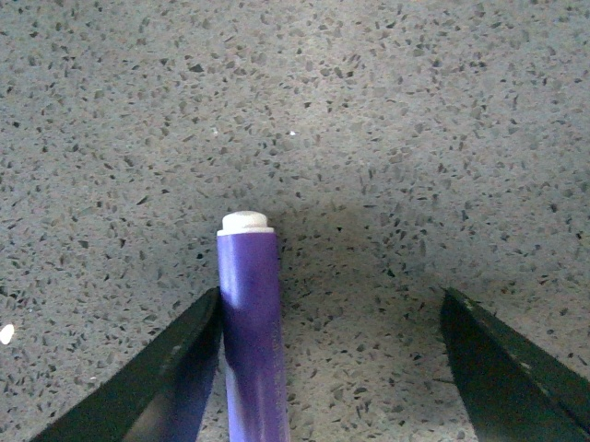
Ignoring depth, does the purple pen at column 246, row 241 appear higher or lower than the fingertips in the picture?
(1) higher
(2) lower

1

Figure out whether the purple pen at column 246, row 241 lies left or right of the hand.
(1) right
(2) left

2

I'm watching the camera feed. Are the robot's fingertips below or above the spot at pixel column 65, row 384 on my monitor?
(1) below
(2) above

2

